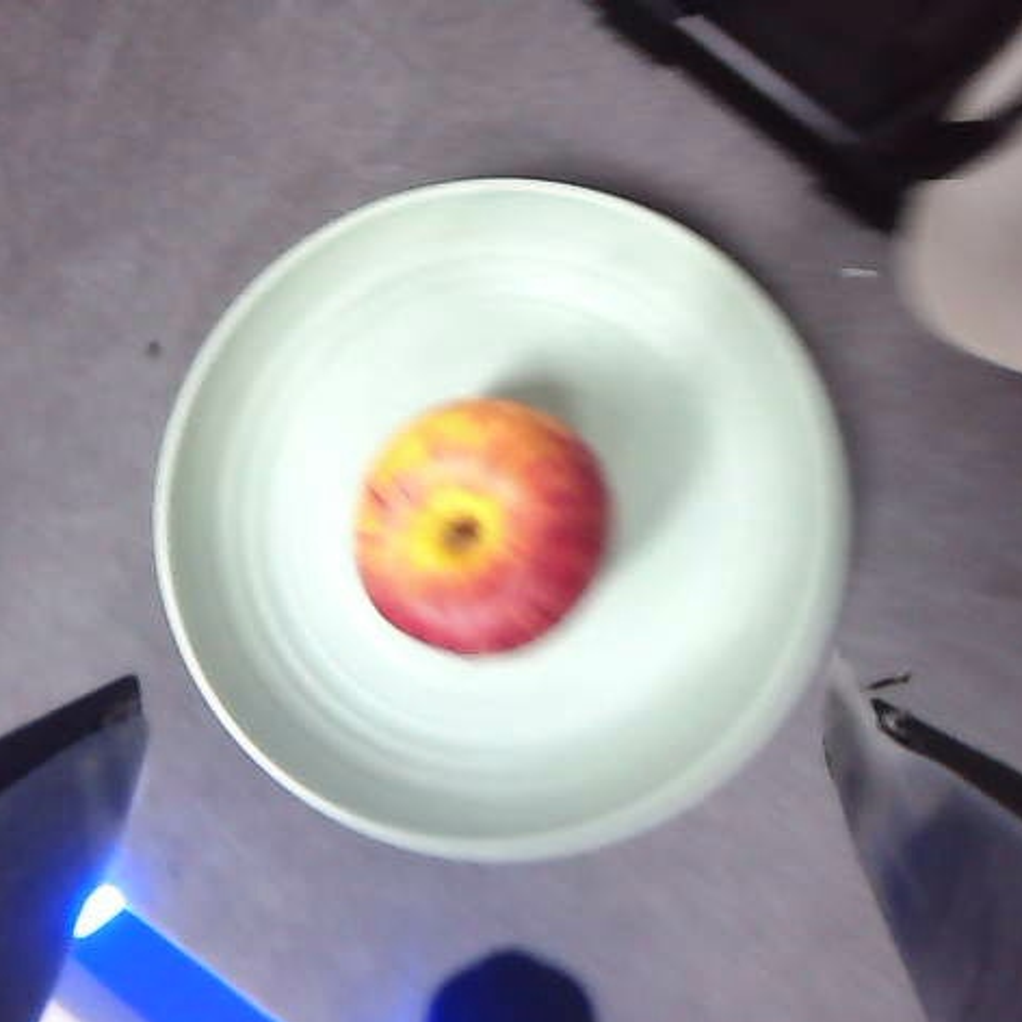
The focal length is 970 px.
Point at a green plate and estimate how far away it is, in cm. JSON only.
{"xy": [284, 369], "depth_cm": 30.0}
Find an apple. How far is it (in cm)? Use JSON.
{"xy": [481, 527], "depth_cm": 24.4}
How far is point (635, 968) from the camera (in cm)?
31.8
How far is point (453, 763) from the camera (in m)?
0.311
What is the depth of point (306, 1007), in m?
0.325
